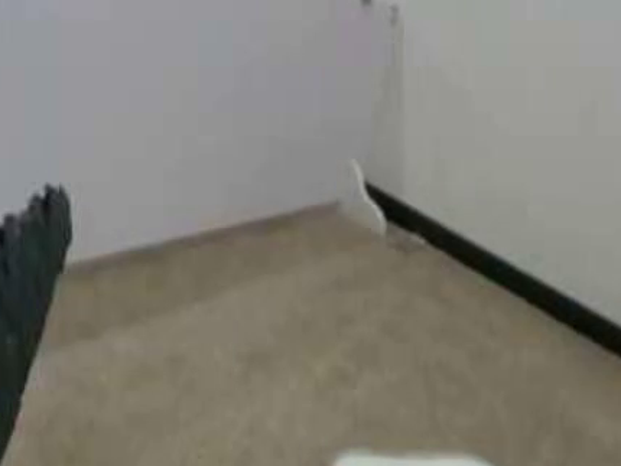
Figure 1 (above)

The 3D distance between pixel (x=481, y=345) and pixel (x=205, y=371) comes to 0.60m.
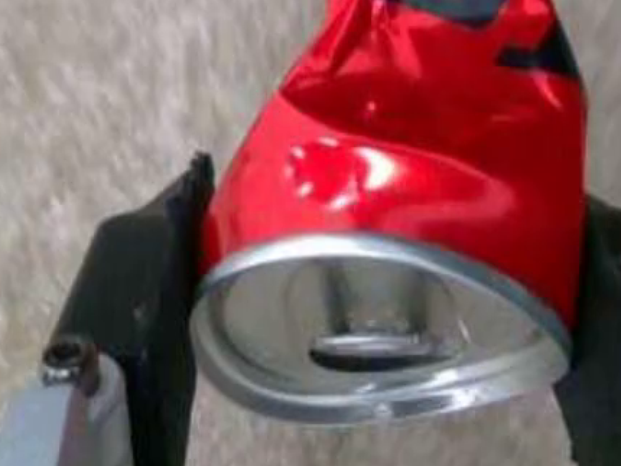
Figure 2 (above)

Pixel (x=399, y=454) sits 0.19m from the camera.
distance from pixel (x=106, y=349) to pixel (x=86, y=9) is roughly 0.17m
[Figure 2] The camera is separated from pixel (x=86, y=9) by 0.24m.
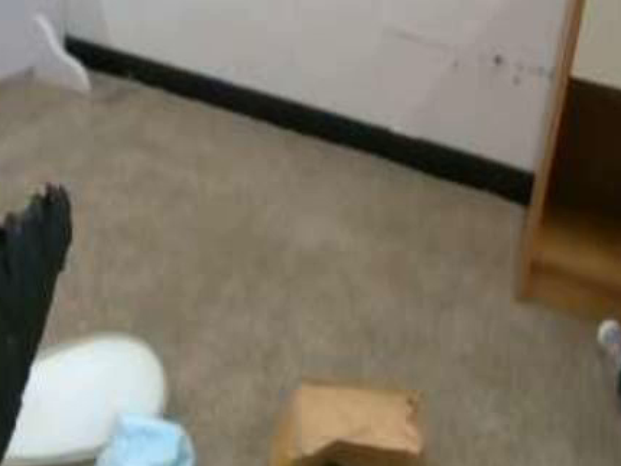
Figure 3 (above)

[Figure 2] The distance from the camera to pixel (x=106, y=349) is 0.09m.
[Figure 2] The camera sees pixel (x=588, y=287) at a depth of 0.11m.
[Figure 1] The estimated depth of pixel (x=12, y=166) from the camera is 0.99m.
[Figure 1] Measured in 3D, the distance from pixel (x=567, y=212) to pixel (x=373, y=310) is 0.52m.
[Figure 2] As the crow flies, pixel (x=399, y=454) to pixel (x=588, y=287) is 0.09m.
